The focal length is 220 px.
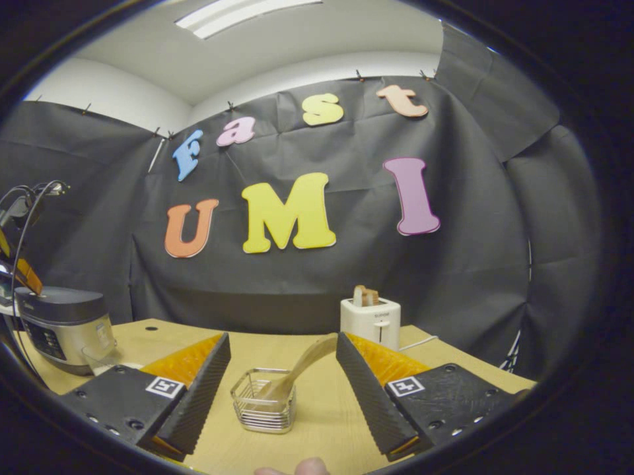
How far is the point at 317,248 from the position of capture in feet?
2.40

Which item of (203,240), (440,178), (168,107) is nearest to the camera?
(440,178)

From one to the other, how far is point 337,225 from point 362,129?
1.633 feet

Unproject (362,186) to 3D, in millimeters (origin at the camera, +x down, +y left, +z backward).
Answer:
(-208, -165, -746)

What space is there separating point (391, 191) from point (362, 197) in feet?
0.35

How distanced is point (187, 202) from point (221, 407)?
1.02m

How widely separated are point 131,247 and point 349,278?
115.5cm

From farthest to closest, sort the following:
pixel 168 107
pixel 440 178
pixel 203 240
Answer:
pixel 168 107 > pixel 203 240 > pixel 440 178

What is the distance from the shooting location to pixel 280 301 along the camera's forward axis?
717 mm

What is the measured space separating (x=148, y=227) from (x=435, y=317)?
1434mm

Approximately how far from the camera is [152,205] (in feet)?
3.19

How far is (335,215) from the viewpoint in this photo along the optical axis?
745 millimetres

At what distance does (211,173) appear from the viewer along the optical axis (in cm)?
95.5

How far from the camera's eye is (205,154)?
1018mm

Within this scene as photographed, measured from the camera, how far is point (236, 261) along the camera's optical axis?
0.78m

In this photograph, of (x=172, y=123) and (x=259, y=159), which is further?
(x=172, y=123)

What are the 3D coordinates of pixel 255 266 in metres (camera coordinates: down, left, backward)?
(0.117, 0.223, -0.761)

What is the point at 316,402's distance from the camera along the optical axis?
0.28 m

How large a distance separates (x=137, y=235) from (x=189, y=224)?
1.311ft

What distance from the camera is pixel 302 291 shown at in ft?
2.32

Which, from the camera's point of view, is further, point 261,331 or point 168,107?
point 168,107

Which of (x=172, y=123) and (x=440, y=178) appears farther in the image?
(x=172, y=123)

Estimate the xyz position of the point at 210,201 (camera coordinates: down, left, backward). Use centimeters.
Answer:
(-20.0, 48.0, -89.9)
